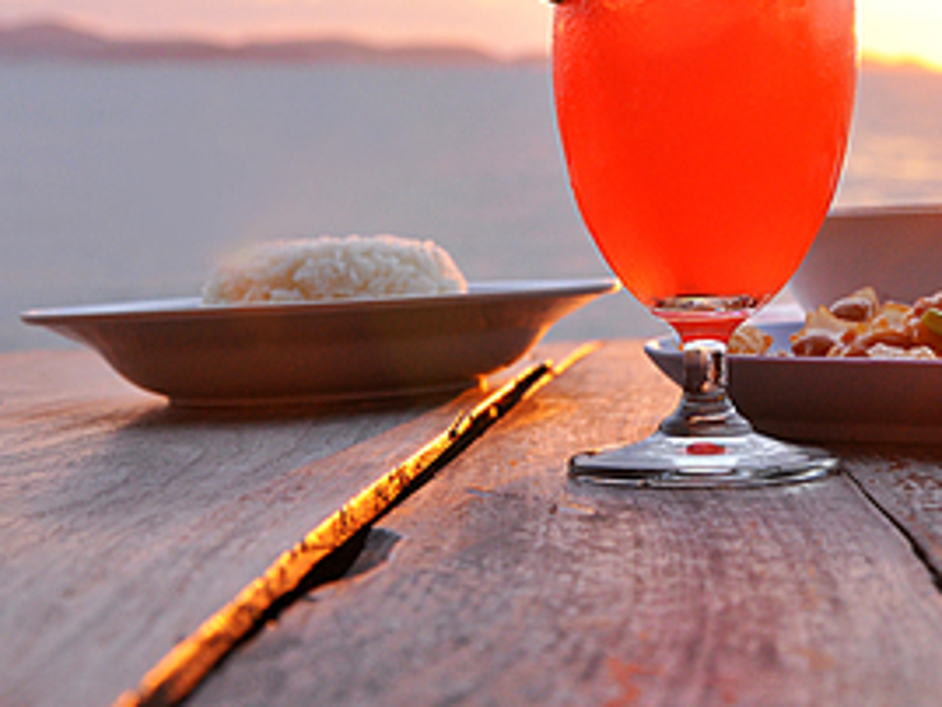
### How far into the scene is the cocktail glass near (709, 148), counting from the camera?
Its depth is about 0.60 m.

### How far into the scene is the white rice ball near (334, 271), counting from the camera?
Its depth is about 0.75 m.

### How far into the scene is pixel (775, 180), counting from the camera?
Its depth is about 0.60 m.

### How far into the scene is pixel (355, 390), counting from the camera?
Its depth is about 0.70 m.

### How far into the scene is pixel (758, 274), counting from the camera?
Its depth is about 0.61 m.

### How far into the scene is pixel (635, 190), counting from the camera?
Its depth is about 0.60 m.

